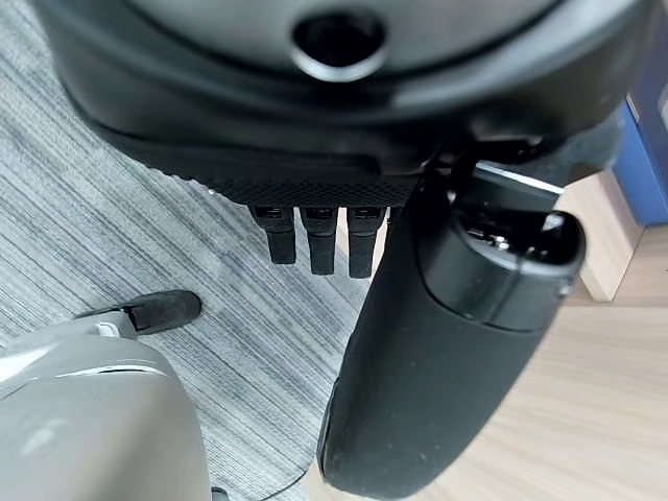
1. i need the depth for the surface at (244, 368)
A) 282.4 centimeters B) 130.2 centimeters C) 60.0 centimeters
C
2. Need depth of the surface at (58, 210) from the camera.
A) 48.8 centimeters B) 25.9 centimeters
A
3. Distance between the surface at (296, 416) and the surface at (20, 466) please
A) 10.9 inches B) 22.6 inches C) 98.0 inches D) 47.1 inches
B
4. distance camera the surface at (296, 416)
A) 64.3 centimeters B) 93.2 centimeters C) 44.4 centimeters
A
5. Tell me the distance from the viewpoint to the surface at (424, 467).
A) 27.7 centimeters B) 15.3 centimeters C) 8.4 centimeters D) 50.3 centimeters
C
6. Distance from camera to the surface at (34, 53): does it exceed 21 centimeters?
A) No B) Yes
B
